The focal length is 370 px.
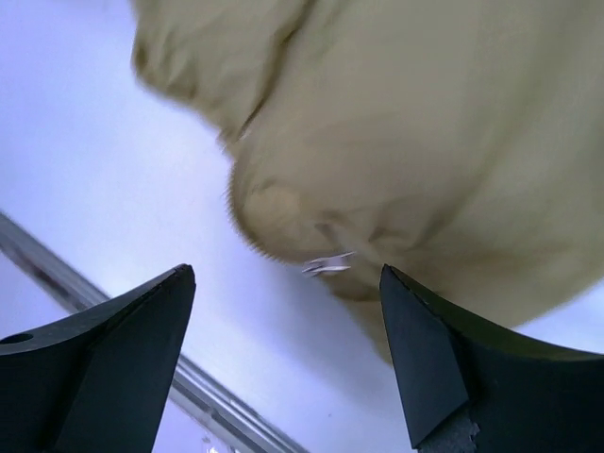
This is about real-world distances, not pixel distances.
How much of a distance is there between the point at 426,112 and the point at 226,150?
124mm

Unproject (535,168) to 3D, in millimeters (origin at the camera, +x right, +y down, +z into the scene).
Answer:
(95, -26, 149)

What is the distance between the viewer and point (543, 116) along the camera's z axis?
0.146 meters

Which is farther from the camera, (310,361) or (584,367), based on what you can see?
(310,361)

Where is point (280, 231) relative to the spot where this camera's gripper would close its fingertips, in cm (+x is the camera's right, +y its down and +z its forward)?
(-0.7, -1.7, 8.4)

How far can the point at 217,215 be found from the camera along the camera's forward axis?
0.812 ft

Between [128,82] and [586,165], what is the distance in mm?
260

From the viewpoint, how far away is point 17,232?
1.075 feet

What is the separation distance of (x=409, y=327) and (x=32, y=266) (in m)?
0.359

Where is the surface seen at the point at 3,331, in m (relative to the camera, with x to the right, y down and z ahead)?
(-0.297, 0.099, 0.363)

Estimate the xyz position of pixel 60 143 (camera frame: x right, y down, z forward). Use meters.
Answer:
(-0.185, -0.068, 0.280)

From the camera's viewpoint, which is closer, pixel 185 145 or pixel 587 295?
pixel 587 295

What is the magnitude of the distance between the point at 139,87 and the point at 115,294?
0.165 metres

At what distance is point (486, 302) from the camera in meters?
0.198

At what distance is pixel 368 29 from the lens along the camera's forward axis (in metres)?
0.165

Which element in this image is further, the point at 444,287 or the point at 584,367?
the point at 444,287

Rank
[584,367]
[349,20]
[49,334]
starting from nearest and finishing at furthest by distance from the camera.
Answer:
[584,367]
[49,334]
[349,20]

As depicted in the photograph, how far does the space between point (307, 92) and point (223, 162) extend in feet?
0.235

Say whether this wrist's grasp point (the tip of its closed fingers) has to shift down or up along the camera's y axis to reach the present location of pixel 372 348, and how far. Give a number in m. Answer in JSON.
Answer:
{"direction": "down", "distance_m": 0.057}

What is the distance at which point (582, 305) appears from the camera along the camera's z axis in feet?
0.608

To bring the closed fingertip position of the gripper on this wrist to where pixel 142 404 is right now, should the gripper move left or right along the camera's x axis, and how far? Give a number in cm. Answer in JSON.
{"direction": "left", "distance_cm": 3.8}

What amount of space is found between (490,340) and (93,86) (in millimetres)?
286

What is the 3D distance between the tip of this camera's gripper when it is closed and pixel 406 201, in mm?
72

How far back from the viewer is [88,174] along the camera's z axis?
0.278m

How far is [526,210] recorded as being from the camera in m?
0.154

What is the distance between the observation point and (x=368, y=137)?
183 mm

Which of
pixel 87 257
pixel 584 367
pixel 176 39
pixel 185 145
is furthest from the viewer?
pixel 87 257
